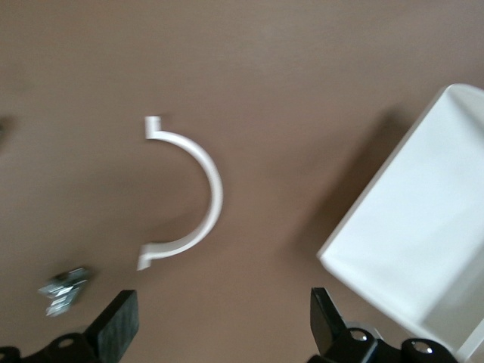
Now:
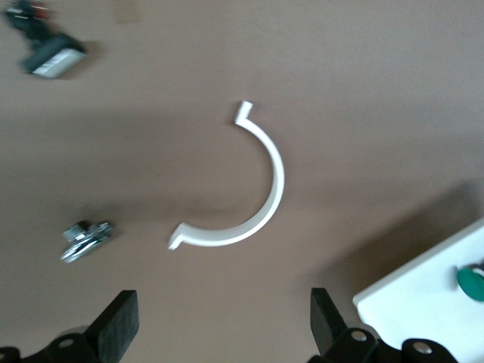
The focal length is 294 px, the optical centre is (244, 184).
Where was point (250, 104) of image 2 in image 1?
[158, 117]
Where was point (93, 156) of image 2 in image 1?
[43, 213]
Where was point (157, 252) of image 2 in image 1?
[135, 277]
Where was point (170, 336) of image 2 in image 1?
[181, 351]
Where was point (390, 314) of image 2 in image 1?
[363, 255]
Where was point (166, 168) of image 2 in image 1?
[111, 200]
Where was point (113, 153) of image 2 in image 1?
[59, 204]
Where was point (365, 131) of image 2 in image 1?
[272, 101]
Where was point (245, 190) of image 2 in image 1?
[188, 193]
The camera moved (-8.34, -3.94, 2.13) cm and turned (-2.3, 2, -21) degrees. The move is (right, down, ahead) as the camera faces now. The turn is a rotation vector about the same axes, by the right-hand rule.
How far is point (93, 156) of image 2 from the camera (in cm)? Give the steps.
In image 1: (43, 213)
Lens distortion: small
Without the rotation = (43, 213) rotated by (2.3, -2, 21) degrees = (33, 124)
Shift in x = 33 - 93 = -60 px
Pixels from centre = 33 - 244 = -211 px
Depth = (focal length * move right - pixels from centre * move ahead) / shift = (294 * (-8.34) - (-211) * 2.13) / (-60) = (-2451.96 - (-449.43)) / (-60) = -2002.53 / (-60) = 33.4 cm
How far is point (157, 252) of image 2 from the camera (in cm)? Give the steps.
In image 1: (135, 277)
Lens distortion: small
Without the rotation = (135, 277) rotated by (2.3, -2, 21) degrees = (100, 219)
Shift in x = 100 - 157 = -57 px
Pixels from centre = 100 - 244 = -144 px
Depth = (focal length * move right - pixels from centre * move ahead) / shift = (294 * (-8.34) - (-144) * 2.13) / (-57) = (-2451.96 - (-306.72)) / (-57) = -2145.24 / (-57) = 37.6 cm
